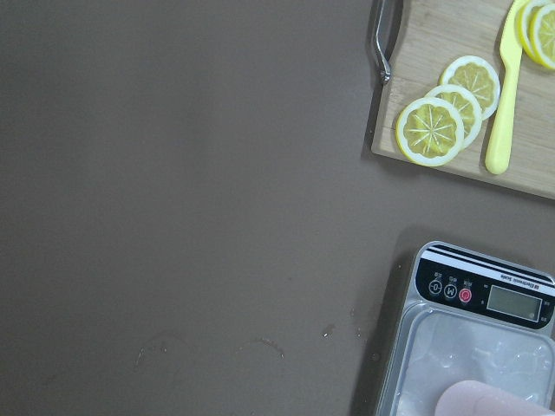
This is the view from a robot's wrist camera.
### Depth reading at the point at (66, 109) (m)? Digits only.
0.308

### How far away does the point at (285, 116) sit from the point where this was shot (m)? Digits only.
0.339

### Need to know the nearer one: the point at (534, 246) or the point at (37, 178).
point at (37, 178)

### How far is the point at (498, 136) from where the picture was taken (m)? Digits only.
0.349

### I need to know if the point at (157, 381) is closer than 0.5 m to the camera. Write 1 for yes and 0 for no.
1

